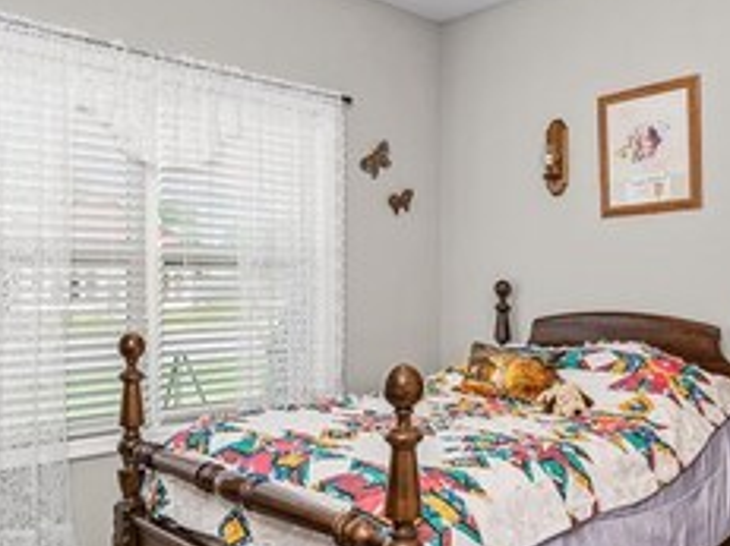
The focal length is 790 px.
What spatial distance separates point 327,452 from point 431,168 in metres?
2.70

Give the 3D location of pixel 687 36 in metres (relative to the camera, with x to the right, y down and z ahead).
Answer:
(1.51, -1.10, 3.60)

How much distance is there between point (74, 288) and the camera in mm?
3326

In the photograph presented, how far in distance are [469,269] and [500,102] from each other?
38.3 inches

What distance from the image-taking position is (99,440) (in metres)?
3.40

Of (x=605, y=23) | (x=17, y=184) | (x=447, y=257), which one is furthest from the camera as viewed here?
(x=447, y=257)

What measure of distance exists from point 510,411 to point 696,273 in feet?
3.91

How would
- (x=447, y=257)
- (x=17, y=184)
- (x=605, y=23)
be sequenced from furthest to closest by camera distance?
1. (x=447, y=257)
2. (x=605, y=23)
3. (x=17, y=184)

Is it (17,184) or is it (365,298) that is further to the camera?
(365,298)

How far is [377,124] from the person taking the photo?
444 cm

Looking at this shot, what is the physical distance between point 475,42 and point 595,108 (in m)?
0.99

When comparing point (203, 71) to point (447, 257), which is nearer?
point (203, 71)

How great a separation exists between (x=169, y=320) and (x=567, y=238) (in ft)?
6.69

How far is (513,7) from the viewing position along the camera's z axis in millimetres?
4415

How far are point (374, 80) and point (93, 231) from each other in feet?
5.98

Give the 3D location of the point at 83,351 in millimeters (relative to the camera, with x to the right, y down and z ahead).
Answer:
(-1142, 328, 3352)

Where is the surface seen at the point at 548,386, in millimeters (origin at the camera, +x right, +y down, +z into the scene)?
(774, 474, 3239)

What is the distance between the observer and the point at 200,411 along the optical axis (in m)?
3.69

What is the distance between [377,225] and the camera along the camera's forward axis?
4.43 m

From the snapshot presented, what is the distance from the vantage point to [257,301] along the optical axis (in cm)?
390

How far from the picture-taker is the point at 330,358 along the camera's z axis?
4.11 m

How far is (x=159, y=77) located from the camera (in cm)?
355
